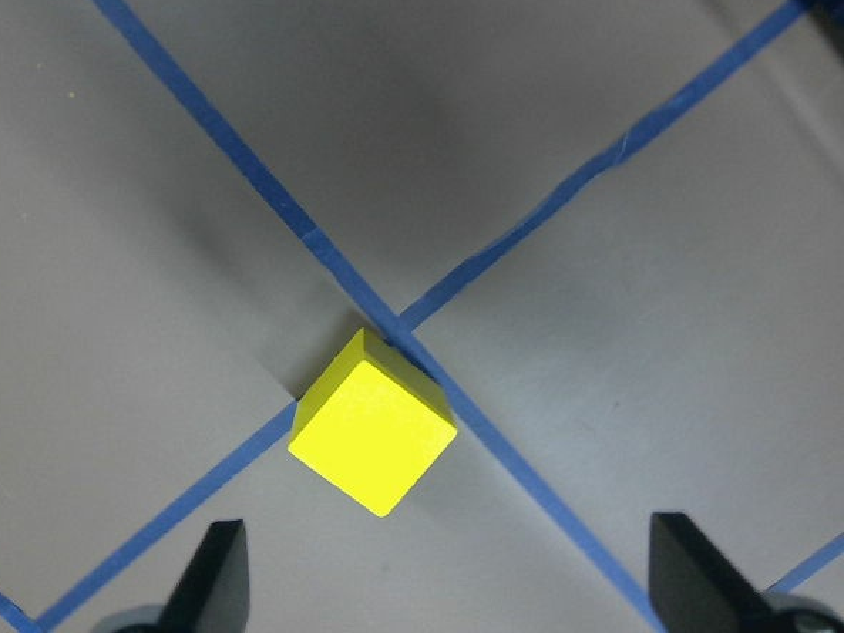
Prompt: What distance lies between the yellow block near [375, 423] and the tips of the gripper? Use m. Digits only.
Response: 0.101

